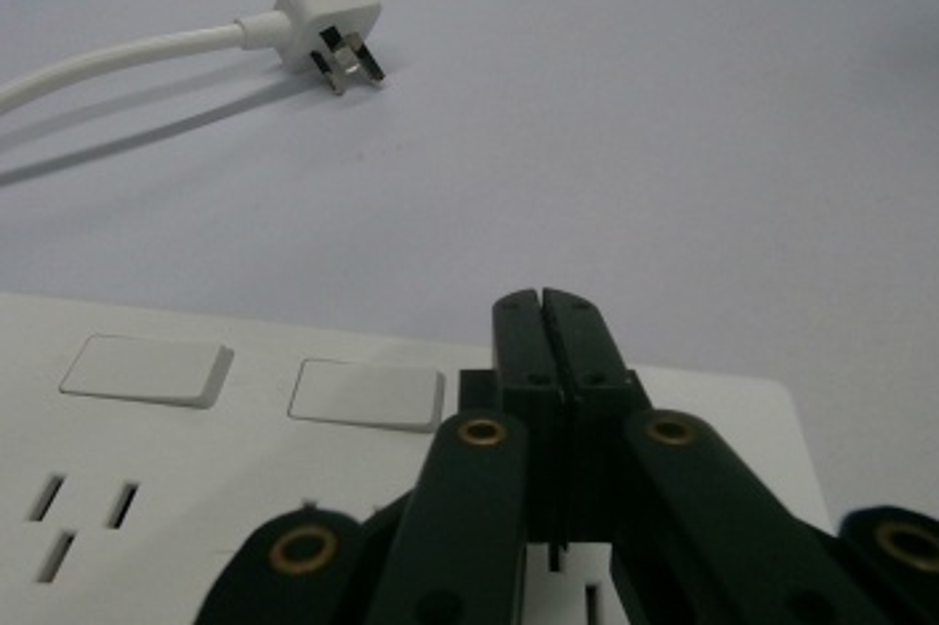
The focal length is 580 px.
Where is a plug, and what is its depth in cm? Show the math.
Position in the image: (331, 14)
Edges: (280, 43), (362, 38)
Span in the image = √((362 - 280)² + (43 - 38)²) = 82 px
True span ≈ 3.1 cm
Depth = focal length · true span / span in the image = 580 · 3.1 / 82 = 21.9 cm
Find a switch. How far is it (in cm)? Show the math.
Position in the image: (147, 371)
Edges: (75, 361), (223, 378)
Span in the image = √((223 - 75)² + (378 - 361)²) = 149 px
True span ≈ 3.0 cm
Depth = focal length · true span / span in the image = 580 · 3.0 / 149 = 11.7 cm
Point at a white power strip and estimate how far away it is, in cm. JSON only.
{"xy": [129, 429], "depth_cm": 10.6}
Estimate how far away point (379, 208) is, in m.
0.186
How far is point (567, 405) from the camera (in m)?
0.079
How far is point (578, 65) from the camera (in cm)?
25.7
